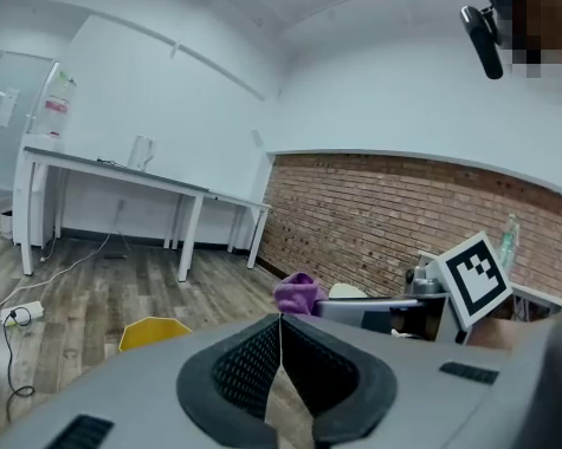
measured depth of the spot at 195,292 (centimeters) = 119
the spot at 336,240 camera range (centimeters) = 159
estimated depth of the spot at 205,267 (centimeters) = 166
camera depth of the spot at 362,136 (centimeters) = 143
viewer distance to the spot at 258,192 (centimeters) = 231
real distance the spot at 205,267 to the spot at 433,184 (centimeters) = 211
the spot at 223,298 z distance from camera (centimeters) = 124
